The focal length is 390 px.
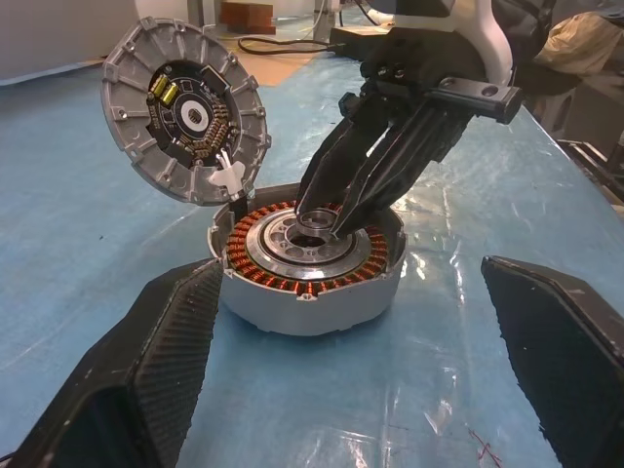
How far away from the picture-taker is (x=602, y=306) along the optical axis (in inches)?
2.72

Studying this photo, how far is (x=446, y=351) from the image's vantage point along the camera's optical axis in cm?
17.3

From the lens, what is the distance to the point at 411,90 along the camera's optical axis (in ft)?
0.55

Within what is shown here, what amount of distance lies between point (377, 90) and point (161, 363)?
0.16 metres

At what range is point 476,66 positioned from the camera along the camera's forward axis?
16.9 centimetres

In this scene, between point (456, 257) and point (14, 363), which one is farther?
point (456, 257)

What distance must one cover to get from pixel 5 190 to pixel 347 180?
260 mm

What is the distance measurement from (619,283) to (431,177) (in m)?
0.15

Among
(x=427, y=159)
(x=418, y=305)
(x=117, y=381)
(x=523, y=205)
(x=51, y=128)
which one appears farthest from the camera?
(x=51, y=128)

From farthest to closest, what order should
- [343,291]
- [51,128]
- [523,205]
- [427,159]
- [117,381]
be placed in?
[51,128]
[523,205]
[427,159]
[343,291]
[117,381]

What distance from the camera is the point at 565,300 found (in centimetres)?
7.2

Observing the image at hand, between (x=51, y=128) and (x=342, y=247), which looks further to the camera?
(x=51, y=128)

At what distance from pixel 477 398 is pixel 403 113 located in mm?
127

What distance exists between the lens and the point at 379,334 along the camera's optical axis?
0.18m

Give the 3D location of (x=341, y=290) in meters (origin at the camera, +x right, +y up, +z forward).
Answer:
(0.011, -0.020, 0.150)

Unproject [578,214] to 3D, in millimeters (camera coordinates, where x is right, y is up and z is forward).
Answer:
(201, 20, 285)

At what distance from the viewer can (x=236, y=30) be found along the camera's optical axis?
88.8 centimetres

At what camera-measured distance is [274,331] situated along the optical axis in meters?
0.16

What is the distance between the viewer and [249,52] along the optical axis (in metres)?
0.71

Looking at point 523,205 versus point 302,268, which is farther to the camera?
point 523,205

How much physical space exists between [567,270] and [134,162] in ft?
0.77

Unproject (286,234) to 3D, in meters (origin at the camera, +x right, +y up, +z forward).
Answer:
(-0.013, 0.003, 0.185)

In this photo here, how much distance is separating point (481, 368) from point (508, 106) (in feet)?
0.36
